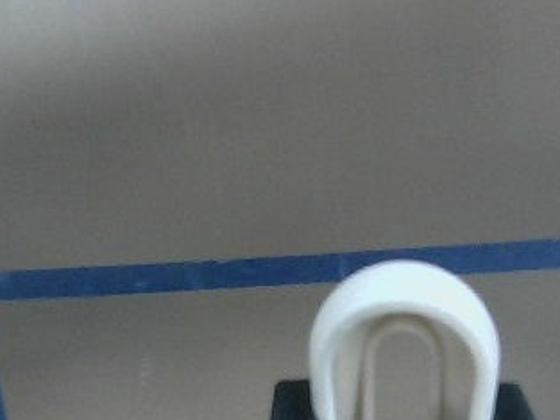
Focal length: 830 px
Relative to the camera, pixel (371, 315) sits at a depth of 5 inches.
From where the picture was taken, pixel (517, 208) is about 10 inches away.
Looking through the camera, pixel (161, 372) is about 11 inches away.
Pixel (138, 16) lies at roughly 10 inches from the camera.
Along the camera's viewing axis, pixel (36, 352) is 11 inches out.
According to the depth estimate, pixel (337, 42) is 9 inches from the camera.
